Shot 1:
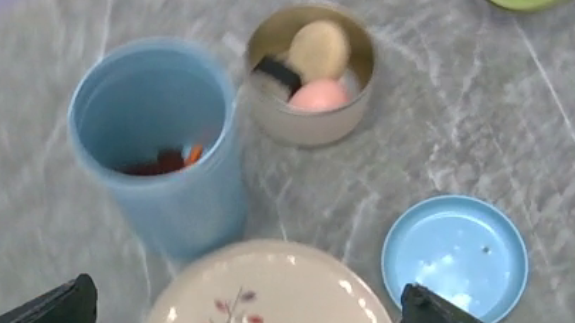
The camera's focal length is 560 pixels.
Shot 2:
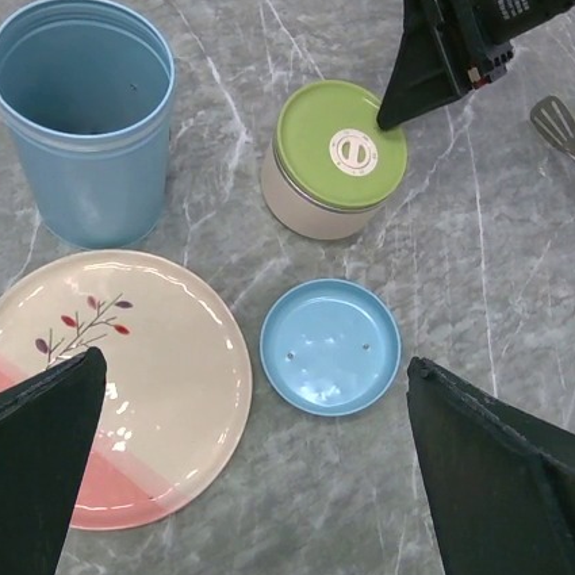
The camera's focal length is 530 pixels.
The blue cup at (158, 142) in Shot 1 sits 19 in from the camera.
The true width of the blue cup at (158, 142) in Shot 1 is 4 in.
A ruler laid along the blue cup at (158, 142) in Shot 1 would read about 7 in.
